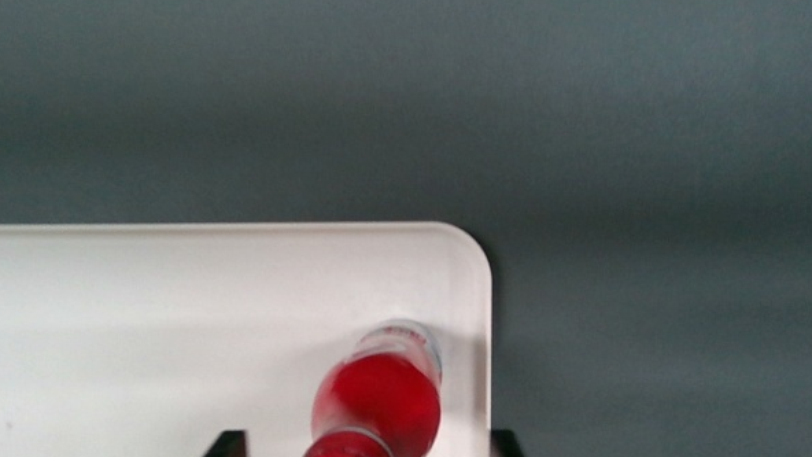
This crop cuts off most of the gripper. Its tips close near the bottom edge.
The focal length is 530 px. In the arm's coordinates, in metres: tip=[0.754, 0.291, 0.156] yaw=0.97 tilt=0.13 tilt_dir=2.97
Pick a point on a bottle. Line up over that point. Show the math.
Bottle: at (377, 398)
Spot straight below the gripper: (361, 450)
Gap right in the image ≈ 0.002 m
Gap up in the image ≈ 0.006 m
Image right, in the arm's axes = (cos(yaw), sin(yaw)) = (cos(0.97), sin(0.97)) = (0.565, 0.825)
Image up, in the arm's axes = (-sin(yaw), cos(yaw)) = (-0.825, 0.565)
Move = gap right · image right + gap up · image up = 0.002 · (0.565, 0.825) + 0.006 · (-0.825, 0.565) = (-0.004, 0.005) m
Goal = tip + move = (0.754, 0.291) + (-0.004, 0.005) = (0.750, 0.296) m
Distance to move = √((-0.004)² + 0.005²) = 0.006 m
Lined up before the move (within 0.02 m)? 0.006 < 0.02, so yes
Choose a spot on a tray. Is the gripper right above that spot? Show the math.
Tray: at (109, 346)
Spot straight below the gripper: (361, 450)
Gap right in the image ≈ -0.175 m
Gap up in the image ≈ 0.007 m
Image right, in the arm's axes = (cos(yaw), sin(yaw)) = (cos(0.97), sin(0.97)) = (0.565, 0.825)
Image up, in the arm's axes = (-sin(yaw), cos(yaw)) = (-0.825, 0.565)
Move = gap right · image right + gap up · image up = -0.175 · (0.565, 0.825) + 0.007 · (-0.825, 0.565) = (-0.105, -0.140) m
Goal = tip + move = (0.754, 0.291) + (-0.105, -0.140) = (0.649, 0.151) m
Distance to move = √((-0.105)² + (-0.140)²) = 0.175 m
Lined up (within 0.02 m)? 0.175 ≥ 0.02, so no
